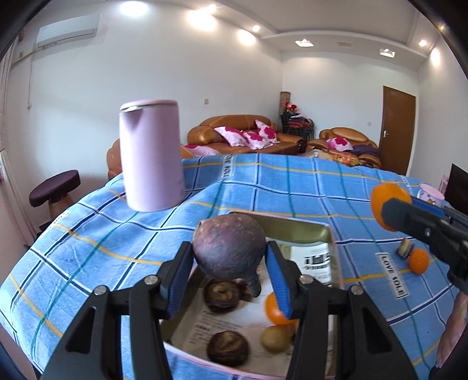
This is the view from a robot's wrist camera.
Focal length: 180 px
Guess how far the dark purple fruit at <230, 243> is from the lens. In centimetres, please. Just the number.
10.0
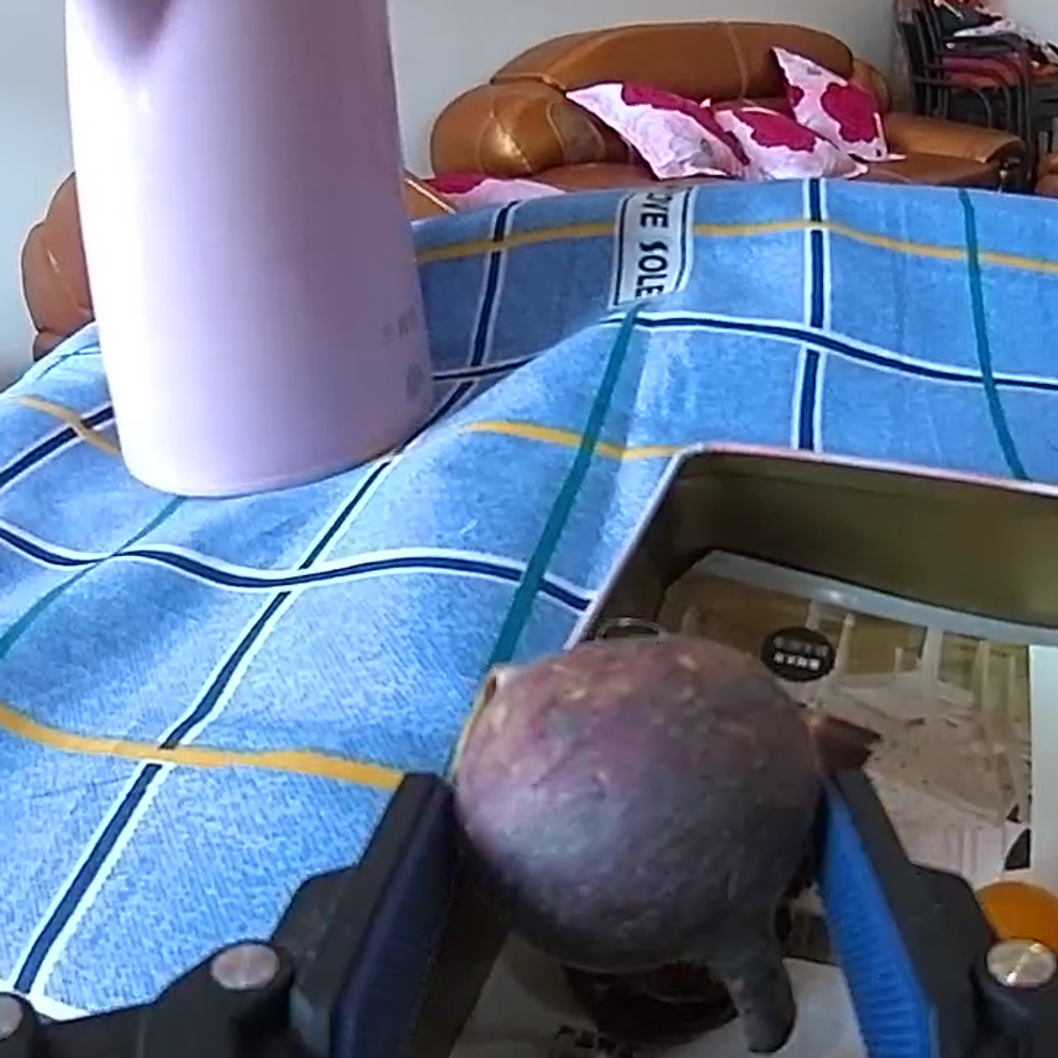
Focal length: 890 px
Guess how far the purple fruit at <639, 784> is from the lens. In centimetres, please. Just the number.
10.0
